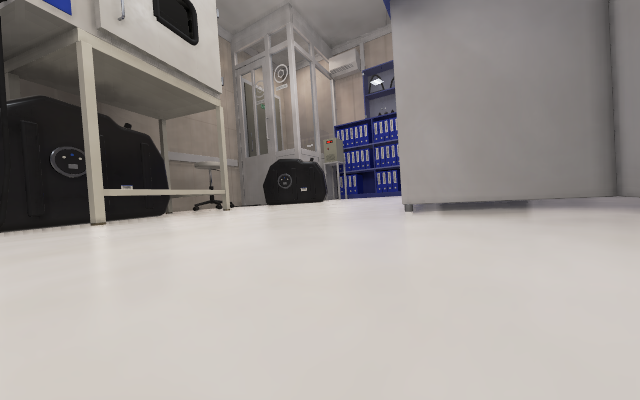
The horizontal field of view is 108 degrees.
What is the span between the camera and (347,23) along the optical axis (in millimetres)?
3603

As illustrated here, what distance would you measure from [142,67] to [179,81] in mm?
267

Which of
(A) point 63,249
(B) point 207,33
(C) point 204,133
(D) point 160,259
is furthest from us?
(C) point 204,133

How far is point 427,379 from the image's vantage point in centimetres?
9.0

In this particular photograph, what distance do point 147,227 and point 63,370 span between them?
919mm

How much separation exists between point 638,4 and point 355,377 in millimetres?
867

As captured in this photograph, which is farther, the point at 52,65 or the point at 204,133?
the point at 204,133

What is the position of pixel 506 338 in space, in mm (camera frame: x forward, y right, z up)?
(111, 88, -65)

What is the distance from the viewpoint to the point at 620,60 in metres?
0.532

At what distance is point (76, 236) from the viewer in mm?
714

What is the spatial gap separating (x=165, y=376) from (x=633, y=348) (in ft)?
0.652

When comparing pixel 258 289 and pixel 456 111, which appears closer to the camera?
pixel 258 289

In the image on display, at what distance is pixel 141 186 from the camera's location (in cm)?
169.3

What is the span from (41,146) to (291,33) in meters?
2.945

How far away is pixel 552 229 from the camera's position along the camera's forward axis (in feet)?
1.160

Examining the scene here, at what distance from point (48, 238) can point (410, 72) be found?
1244 mm

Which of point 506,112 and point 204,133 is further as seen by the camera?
point 204,133

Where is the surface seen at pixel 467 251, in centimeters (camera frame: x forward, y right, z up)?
(26.4, 16.6, -5.8)

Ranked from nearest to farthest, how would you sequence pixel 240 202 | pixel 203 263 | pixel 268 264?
pixel 268 264 < pixel 203 263 < pixel 240 202

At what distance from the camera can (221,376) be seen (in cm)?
9.9

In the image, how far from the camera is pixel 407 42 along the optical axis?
2.572 ft

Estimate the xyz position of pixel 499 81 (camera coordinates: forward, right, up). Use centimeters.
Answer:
(66.8, 50.9, 33.6)

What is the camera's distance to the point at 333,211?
3.506 feet
